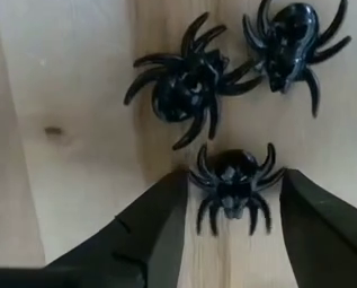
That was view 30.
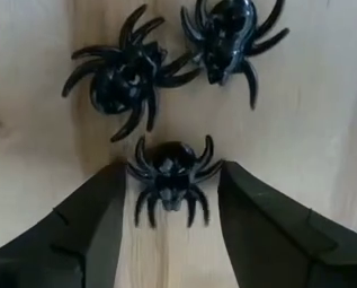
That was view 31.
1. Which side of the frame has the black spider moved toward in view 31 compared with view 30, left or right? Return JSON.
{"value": "left"}
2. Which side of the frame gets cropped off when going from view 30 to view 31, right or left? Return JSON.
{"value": "left"}
